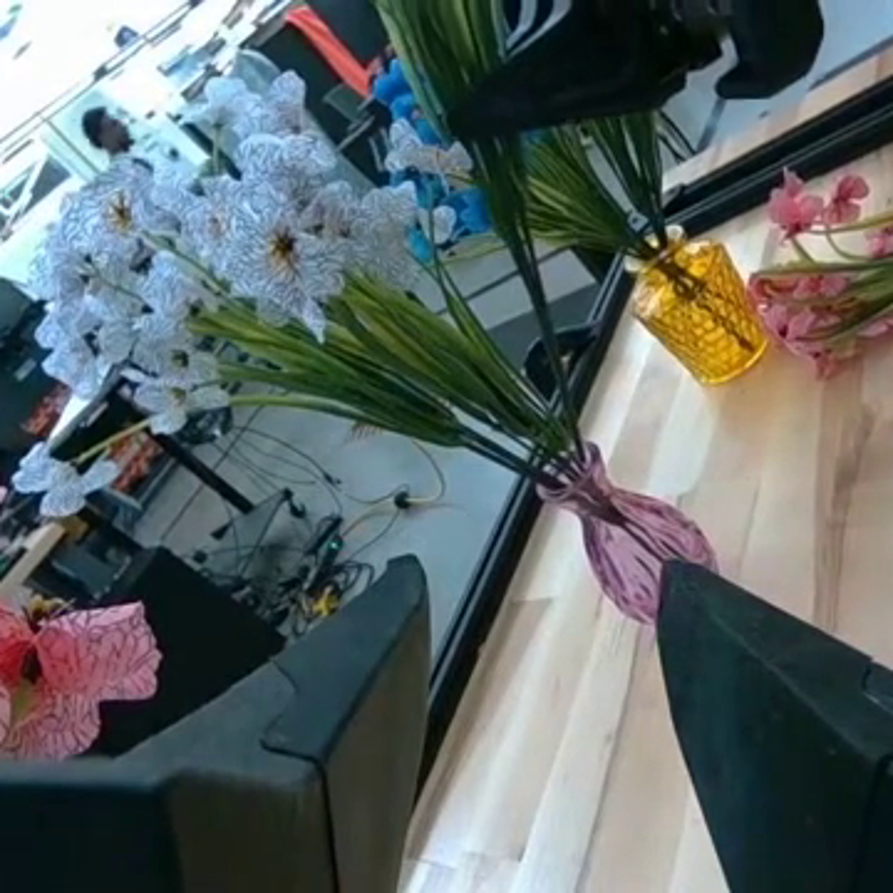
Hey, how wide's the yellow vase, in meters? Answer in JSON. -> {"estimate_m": 0.063}
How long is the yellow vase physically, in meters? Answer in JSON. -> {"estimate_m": 0.093}
